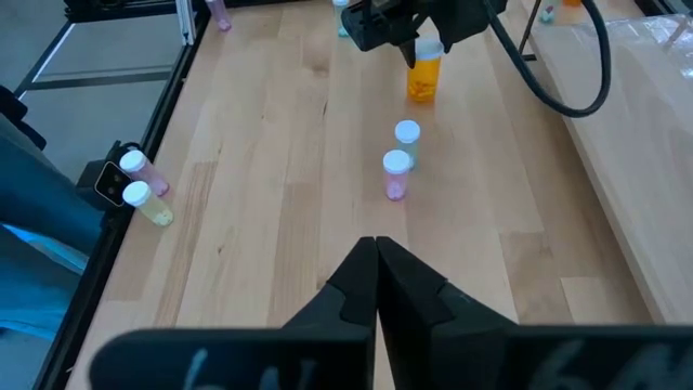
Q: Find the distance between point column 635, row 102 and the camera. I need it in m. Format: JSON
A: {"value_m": 0.378}
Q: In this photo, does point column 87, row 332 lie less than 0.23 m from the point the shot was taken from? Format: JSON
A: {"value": false}
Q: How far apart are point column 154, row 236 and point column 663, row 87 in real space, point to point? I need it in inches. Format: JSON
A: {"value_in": 23.9}
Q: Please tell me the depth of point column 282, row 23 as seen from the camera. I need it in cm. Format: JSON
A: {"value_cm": 62.0}
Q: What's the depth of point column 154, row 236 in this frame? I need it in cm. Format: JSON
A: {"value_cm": 40.7}
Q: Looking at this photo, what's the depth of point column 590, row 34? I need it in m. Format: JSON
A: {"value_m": 0.449}
